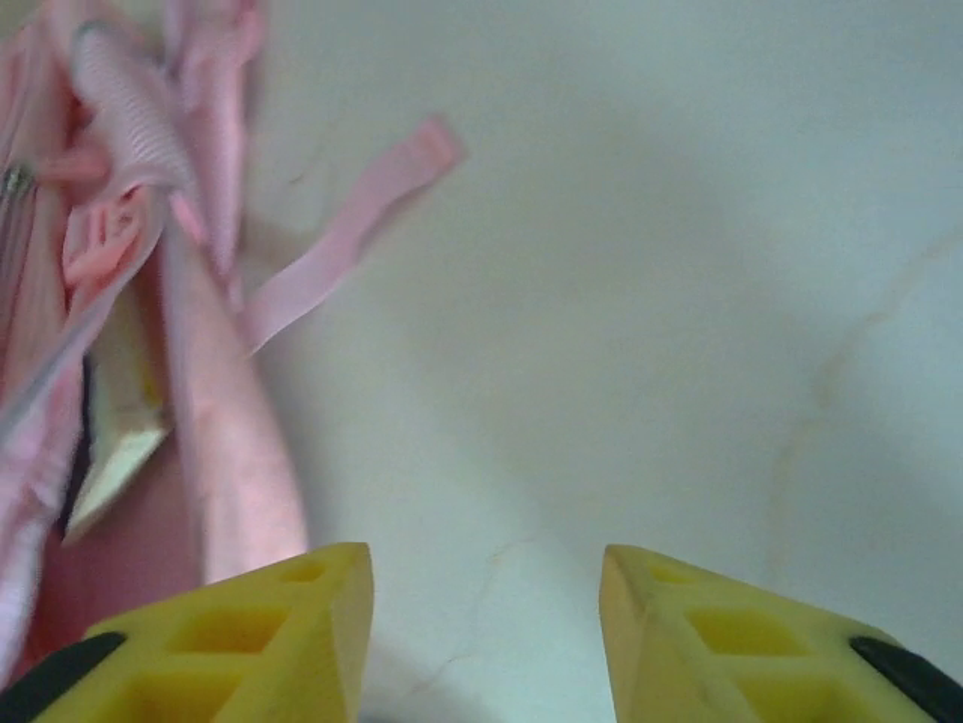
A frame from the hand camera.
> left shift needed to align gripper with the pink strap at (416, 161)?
Yep.
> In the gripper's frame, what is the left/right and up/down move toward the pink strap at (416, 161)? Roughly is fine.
3 centimeters left; 3 centimeters up.
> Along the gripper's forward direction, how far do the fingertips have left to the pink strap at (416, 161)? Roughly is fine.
21 centimeters.
